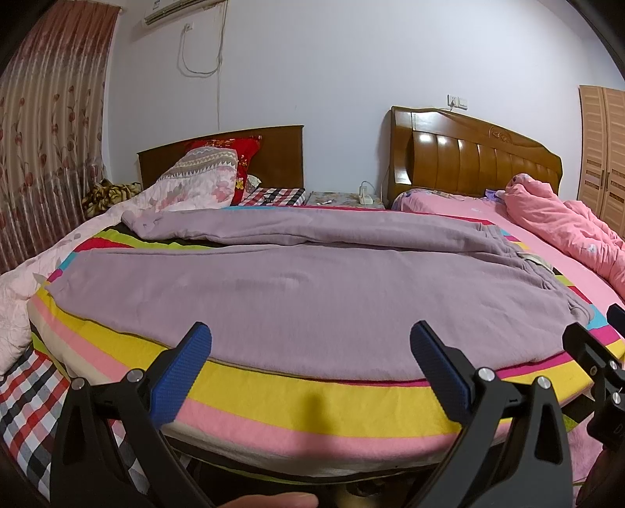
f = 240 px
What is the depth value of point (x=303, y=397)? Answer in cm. 16.8
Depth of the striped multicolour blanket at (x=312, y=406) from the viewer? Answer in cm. 16.0
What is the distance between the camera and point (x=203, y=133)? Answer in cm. 157.2
